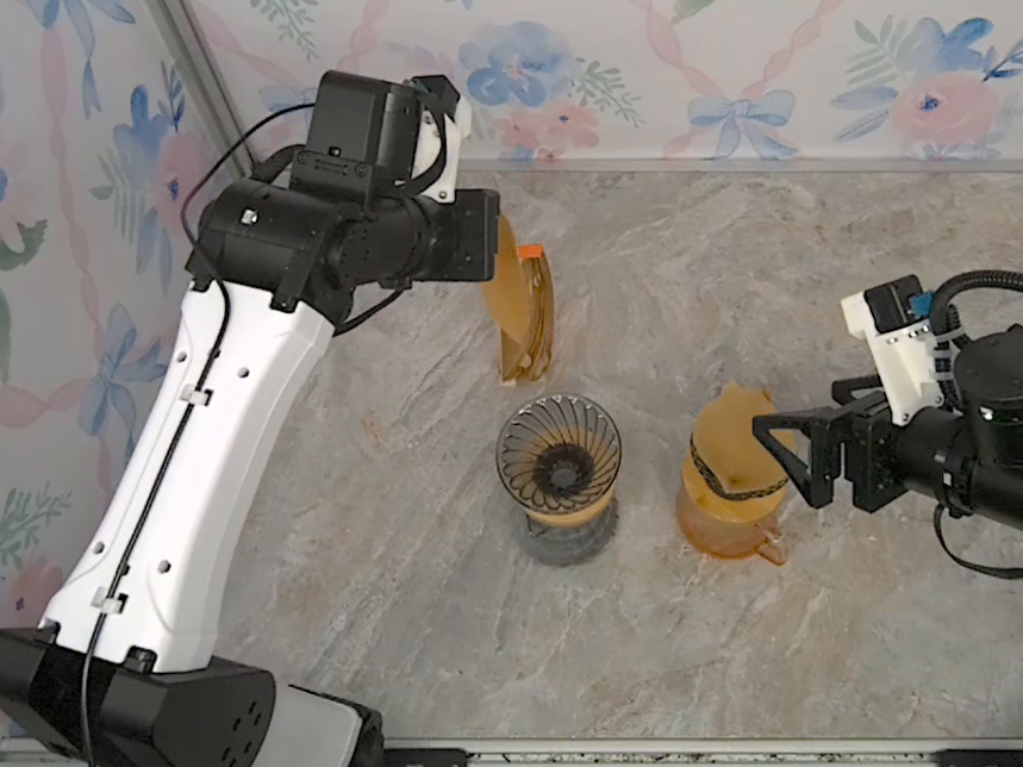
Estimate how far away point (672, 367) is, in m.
1.039
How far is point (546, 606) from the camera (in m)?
0.863
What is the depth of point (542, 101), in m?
1.202
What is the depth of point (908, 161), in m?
1.292
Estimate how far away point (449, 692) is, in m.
0.811
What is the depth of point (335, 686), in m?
0.815
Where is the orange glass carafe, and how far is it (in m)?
(736, 538), 0.906 m
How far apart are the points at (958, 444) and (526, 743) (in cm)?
48.8
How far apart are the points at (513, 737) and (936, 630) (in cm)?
40.8
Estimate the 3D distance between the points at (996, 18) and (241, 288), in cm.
99.1
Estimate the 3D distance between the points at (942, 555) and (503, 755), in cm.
44.9
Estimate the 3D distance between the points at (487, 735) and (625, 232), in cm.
60.9
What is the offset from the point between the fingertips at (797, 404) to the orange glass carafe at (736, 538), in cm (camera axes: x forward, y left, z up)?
22.6, 1.7, -17.4
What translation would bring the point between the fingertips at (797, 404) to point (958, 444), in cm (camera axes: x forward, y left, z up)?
-12.5, -7.5, -0.5
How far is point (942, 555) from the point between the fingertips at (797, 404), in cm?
15.0
